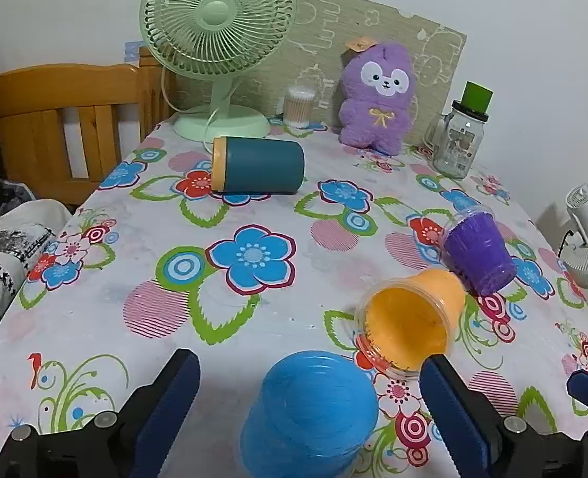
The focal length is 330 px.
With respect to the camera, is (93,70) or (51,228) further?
(93,70)

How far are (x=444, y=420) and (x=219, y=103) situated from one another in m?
0.557

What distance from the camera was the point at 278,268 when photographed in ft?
0.987

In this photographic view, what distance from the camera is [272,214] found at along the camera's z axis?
0.367 meters

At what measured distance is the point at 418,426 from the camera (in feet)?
0.631

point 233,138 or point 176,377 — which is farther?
point 233,138

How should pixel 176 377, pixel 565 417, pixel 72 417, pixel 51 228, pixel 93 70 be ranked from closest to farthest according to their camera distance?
pixel 176 377
pixel 72 417
pixel 565 417
pixel 51 228
pixel 93 70

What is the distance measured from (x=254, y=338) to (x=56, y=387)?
0.522ft

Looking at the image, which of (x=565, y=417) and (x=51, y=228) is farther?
(x=51, y=228)

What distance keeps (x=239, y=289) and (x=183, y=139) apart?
34.3 cm

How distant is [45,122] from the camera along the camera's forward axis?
1.905 ft

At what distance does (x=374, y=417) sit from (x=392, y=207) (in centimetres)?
33.9

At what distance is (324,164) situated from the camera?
49.4 cm

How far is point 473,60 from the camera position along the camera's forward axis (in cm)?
54.5

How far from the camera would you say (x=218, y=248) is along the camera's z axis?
0.310 metres

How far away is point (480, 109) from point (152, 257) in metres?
0.562

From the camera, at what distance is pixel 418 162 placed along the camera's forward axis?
58.7cm

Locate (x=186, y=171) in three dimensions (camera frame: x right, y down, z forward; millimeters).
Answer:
(-145, -92, 421)

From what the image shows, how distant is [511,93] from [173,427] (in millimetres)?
826

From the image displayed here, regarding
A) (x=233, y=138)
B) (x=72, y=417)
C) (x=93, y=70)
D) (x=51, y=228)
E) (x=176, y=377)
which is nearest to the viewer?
(x=176, y=377)

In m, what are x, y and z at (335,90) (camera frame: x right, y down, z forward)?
(0.081, -0.304, 0.613)

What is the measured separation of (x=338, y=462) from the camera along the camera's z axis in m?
0.115

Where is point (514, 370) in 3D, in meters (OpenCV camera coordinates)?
(0.207, 0.120, 0.236)
